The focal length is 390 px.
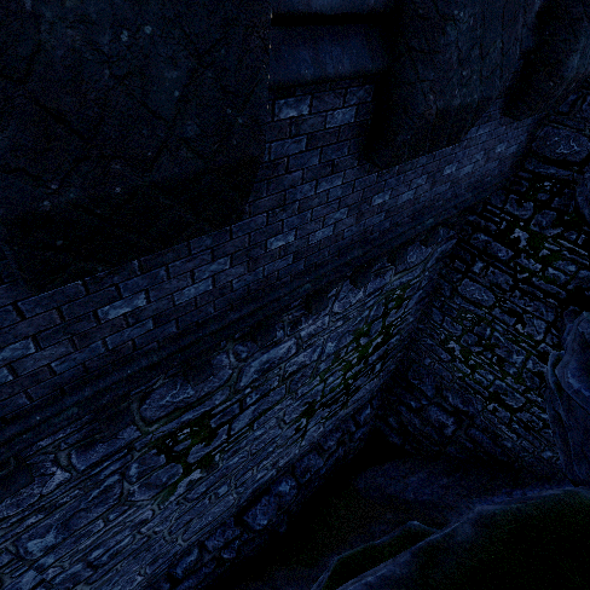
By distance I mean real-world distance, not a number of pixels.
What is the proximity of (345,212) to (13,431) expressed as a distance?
3.41m

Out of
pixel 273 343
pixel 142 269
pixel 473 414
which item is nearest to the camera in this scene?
pixel 142 269

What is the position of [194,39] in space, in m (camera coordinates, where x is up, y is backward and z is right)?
(1.08, -1.62, -0.42)

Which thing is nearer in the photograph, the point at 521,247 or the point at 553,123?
the point at 553,123

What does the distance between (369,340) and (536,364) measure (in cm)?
376

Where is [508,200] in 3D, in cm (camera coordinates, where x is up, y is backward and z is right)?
(190, -762, 427)

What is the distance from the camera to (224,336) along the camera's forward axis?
4.09 meters

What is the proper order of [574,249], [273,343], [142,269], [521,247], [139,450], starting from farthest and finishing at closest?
1. [521,247]
2. [574,249]
3. [273,343]
4. [139,450]
5. [142,269]

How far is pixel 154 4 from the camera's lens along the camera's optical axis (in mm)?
1453

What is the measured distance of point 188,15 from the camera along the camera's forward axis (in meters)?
1.55

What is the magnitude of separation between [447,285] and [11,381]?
9.00 metres

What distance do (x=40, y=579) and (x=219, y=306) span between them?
192 inches

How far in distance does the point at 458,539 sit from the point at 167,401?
3455 mm

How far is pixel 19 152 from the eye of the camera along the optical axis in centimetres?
145

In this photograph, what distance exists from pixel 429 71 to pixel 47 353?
3.47 meters

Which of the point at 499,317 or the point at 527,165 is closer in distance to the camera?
the point at 527,165

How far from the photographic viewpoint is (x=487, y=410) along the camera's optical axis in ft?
33.4

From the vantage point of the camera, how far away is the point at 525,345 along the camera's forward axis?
8.61m

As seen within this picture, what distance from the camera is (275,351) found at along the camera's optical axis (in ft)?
19.7

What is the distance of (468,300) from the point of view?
9262mm

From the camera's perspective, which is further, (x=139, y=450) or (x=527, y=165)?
(x=527, y=165)

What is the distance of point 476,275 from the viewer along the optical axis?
8.82 metres

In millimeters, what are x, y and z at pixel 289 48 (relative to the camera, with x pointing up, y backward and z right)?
(1636, -2545, -33)
